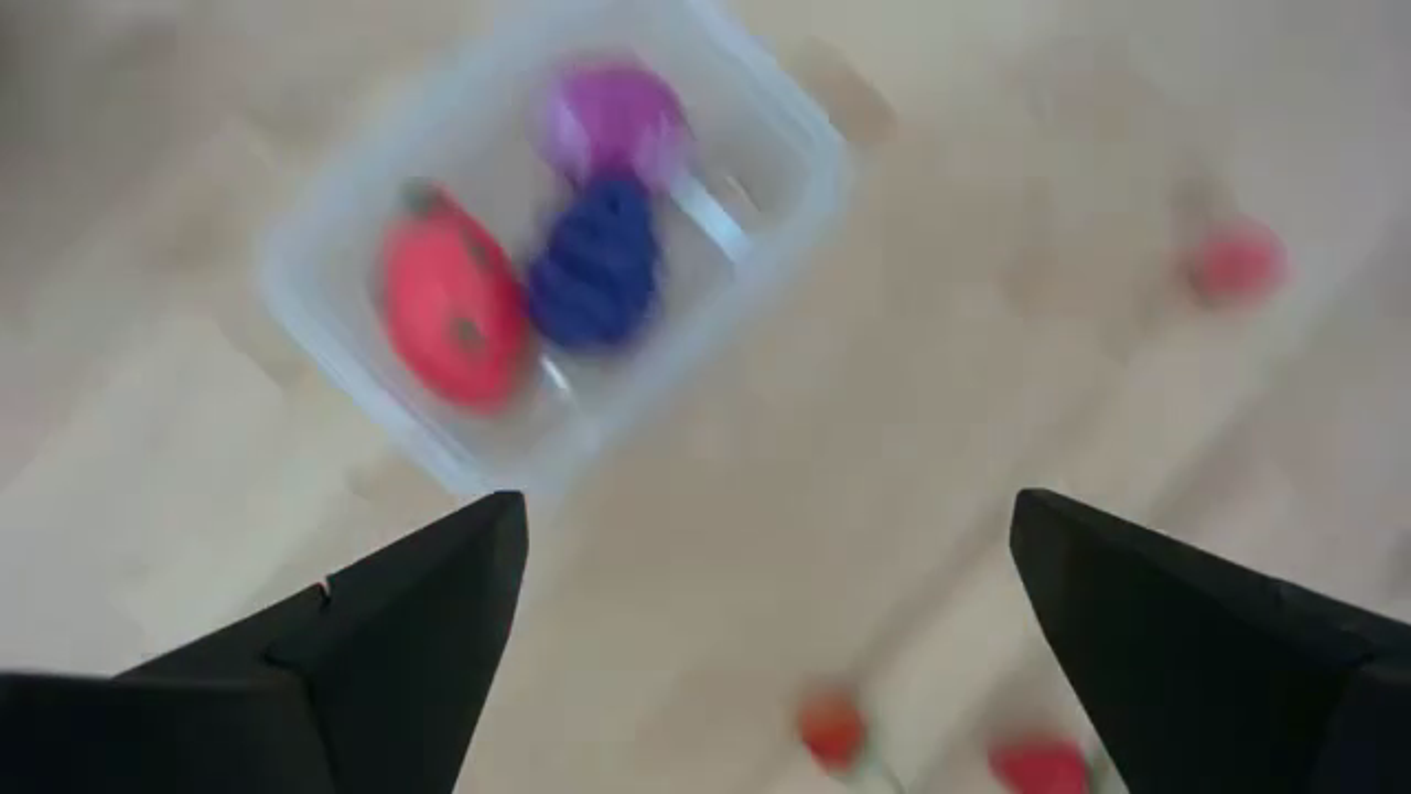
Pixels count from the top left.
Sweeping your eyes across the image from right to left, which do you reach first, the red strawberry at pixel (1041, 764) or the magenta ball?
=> The red strawberry.
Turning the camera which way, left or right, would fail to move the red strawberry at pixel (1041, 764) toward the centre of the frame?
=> Left.
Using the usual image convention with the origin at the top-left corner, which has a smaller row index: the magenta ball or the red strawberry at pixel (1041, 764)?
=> The magenta ball.
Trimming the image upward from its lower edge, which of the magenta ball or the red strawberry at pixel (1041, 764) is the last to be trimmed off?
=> The magenta ball.
